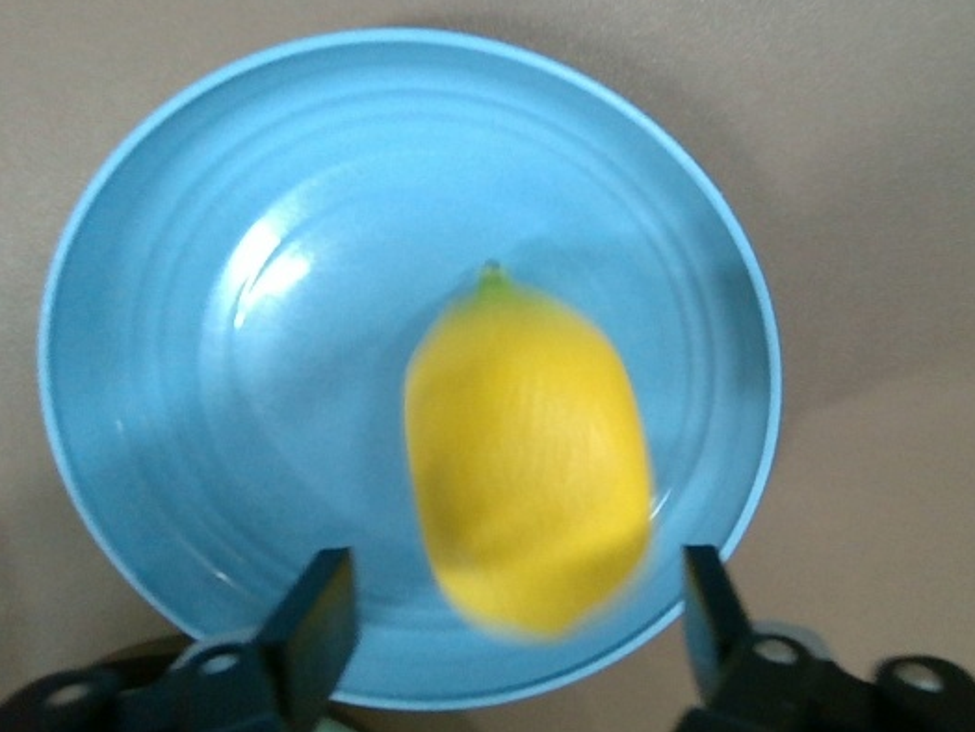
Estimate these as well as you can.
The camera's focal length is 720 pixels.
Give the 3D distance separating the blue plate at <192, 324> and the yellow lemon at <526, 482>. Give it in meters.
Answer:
About 0.113 meters
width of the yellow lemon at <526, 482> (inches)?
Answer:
About 2.5 inches
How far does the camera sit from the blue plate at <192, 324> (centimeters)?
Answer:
About 21.2 centimeters
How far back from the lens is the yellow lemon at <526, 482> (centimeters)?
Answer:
About 18.0 centimeters
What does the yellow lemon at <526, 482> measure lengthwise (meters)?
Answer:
About 0.103 meters
